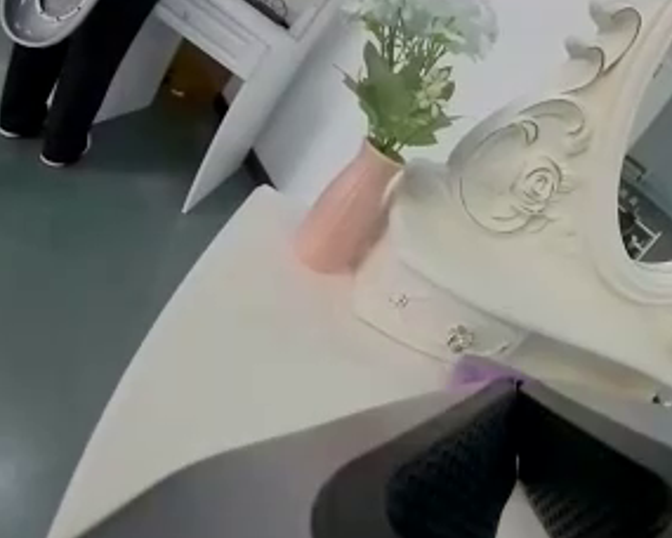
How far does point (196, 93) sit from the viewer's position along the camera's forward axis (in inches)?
86.32

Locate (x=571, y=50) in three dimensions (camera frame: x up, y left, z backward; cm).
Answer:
(23.4, -22.9, -27.2)

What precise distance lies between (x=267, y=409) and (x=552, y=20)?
140.6cm

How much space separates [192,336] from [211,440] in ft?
0.221

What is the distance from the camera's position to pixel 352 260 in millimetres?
354

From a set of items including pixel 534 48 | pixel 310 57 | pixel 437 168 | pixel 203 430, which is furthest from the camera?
pixel 310 57

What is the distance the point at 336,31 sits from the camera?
60.34 inches

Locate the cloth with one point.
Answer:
[484,376]

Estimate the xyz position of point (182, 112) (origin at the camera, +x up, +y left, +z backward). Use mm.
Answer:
(830, 921, -2043)

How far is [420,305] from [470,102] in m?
1.141

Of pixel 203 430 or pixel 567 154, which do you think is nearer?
pixel 203 430

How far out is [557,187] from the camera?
13.40 inches

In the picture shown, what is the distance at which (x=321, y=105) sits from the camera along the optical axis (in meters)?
1.623

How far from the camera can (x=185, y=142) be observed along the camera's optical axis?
185.6cm

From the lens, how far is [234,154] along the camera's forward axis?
5.572 ft

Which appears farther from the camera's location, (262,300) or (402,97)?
(262,300)

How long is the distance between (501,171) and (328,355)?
24.8 centimetres

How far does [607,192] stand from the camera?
1.082ft
